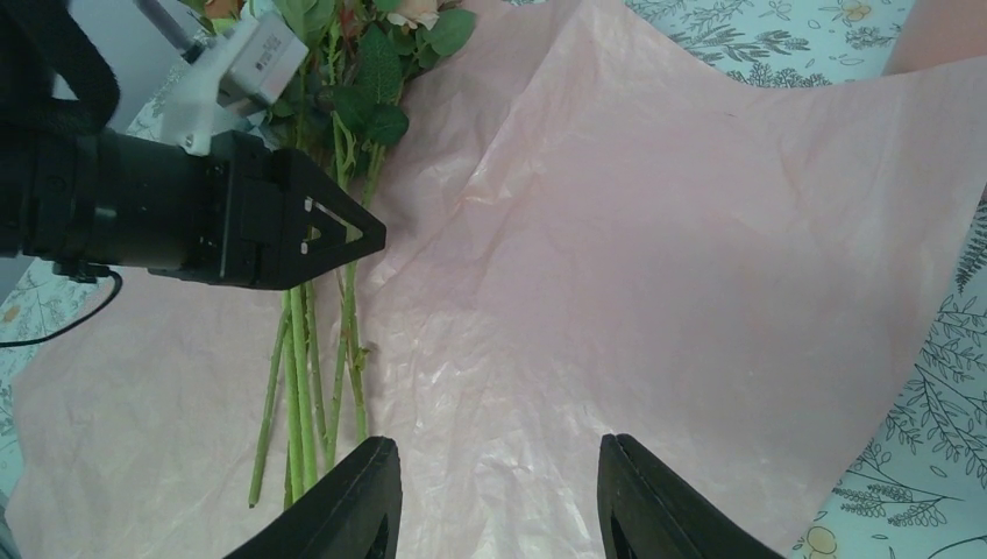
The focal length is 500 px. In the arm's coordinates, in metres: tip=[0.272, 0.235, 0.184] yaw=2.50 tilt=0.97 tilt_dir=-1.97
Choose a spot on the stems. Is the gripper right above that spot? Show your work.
Stems: pixel (300, 360)
Going straight down, the gripper lands at: (630, 512)
Offset right in the picture ≈ -0.193 m
Offset up in the picture ≈ 0.090 m
Picture right, in the arm's axes = (cos(yaw), sin(yaw)) = (cos(2.50), sin(2.50)) = (-0.801, 0.598)
Picture up, in the arm's axes = (-sin(yaw), cos(yaw)) = (-0.598, -0.801)
Move = offset right * picture right + offset up * picture up = -0.193 * (-0.801, 0.598) + 0.090 * (-0.598, -0.801) = (0.101, -0.188) m
New position = tip + move = (0.272, 0.235) + (0.101, -0.188) = (0.373, 0.047) m
Distance to move = sqrt(0.101^2 + (-0.188)^2) = 0.213 m
Lined up (within 0.02 m)? 0.213 >= 0.02, so no
